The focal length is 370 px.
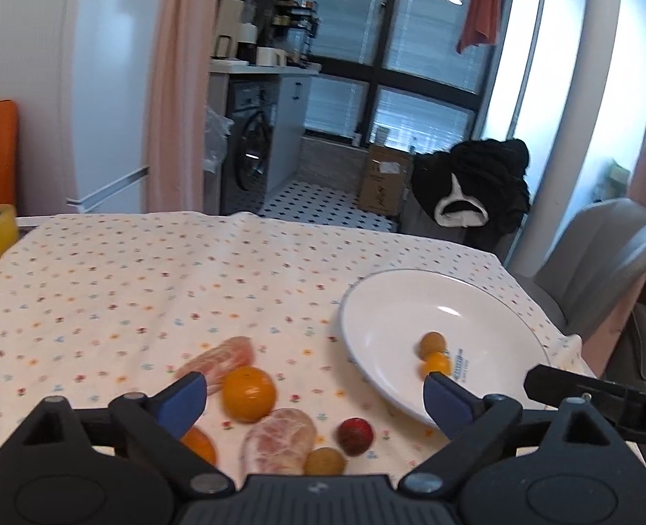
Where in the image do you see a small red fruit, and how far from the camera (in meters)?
(356, 435), 0.220 meters

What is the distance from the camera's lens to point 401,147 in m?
2.678

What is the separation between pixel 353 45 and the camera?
240.3 centimetres

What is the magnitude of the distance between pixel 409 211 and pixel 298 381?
108.8 centimetres

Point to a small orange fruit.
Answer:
[438,365]

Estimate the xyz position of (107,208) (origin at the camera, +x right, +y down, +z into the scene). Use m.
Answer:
(-0.622, -0.168, 0.922)

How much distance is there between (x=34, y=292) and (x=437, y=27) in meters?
2.805

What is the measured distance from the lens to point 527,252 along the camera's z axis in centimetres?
121.3

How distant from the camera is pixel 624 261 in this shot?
2.444ft

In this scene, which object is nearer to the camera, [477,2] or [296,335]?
[296,335]

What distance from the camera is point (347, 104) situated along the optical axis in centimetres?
264.0

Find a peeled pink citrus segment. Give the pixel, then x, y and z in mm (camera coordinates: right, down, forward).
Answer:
[218, 362], at (-76, 72, 250)

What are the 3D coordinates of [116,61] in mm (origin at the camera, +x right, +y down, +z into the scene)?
(-543, -552, 756)

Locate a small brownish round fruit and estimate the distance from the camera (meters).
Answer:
(324, 461), 0.198 meters

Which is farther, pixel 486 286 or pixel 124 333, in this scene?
pixel 486 286

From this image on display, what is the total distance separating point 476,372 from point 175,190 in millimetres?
1129

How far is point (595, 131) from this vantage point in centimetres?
92.8

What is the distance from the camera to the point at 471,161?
1.131m

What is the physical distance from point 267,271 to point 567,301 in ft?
3.524

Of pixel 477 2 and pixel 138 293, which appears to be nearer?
pixel 138 293

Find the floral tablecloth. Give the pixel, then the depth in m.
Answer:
[124,305], 0.308 m

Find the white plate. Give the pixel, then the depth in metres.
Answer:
(394, 305), 0.354 metres

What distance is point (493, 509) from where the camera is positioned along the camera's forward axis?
0.149 ft
